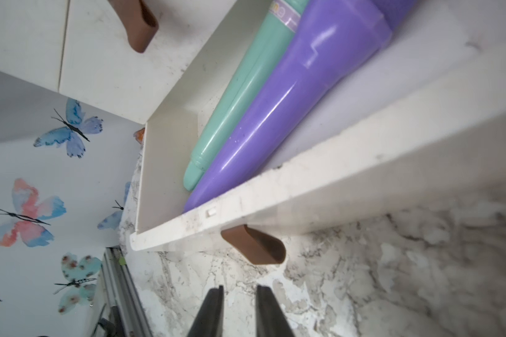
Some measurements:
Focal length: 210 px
Prompt: how much to move the arm left or right and up or down so it lines up with the purple microphone near 288,112
Roughly is fine.
Response: Shift it 34 mm to the right and 67 mm up.

